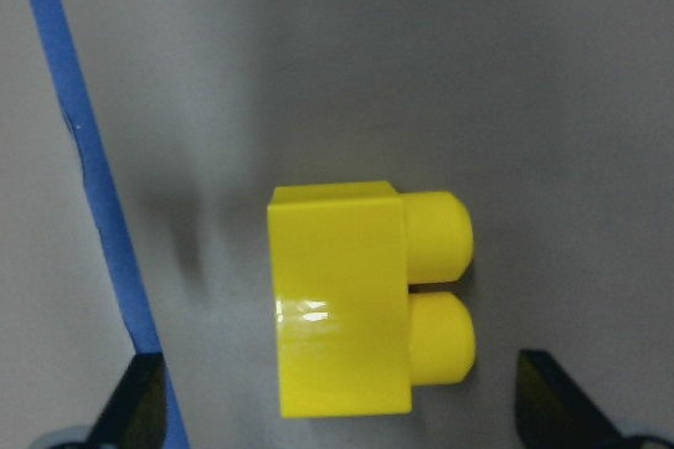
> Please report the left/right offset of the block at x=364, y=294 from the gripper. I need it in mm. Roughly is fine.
right by 5 millimetres
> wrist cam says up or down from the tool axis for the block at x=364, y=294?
up
